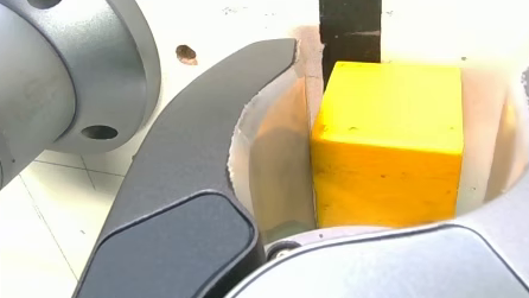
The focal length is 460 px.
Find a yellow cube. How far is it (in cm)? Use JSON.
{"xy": [388, 131], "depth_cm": 12.0}
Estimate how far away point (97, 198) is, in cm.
24.2
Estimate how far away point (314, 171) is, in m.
0.125
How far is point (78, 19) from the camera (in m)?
0.155
